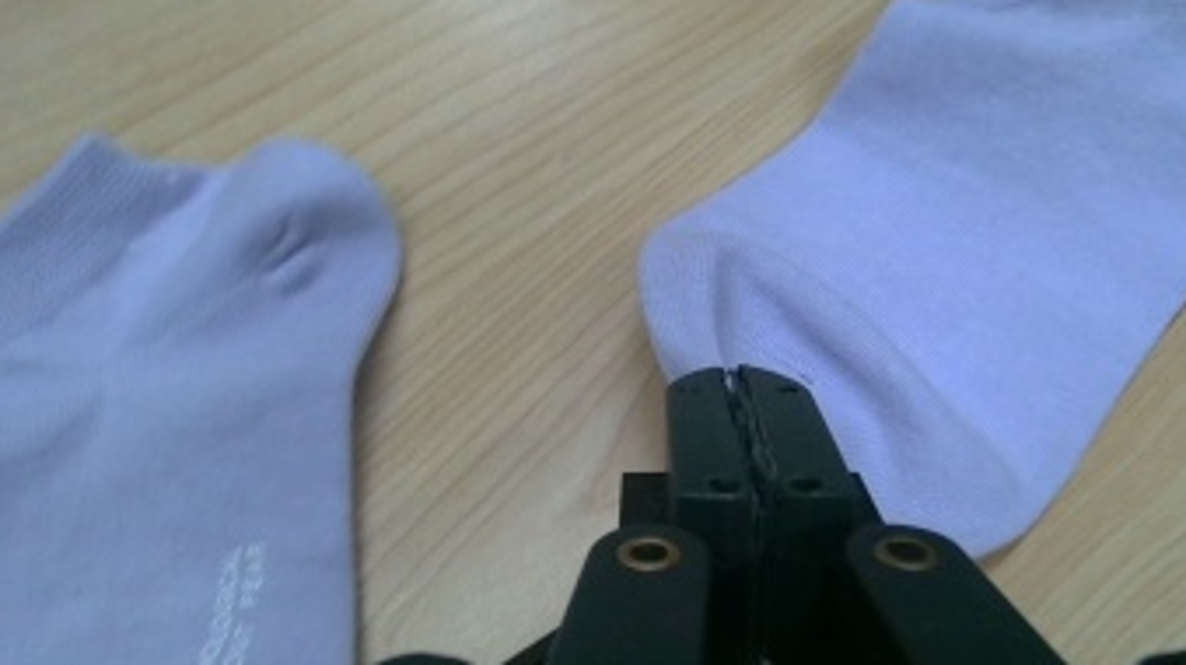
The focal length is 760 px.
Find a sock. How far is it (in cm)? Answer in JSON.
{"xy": [953, 260], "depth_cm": 14.9}
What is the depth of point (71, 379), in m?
0.131
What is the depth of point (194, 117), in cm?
16.5
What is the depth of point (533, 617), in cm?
12.5
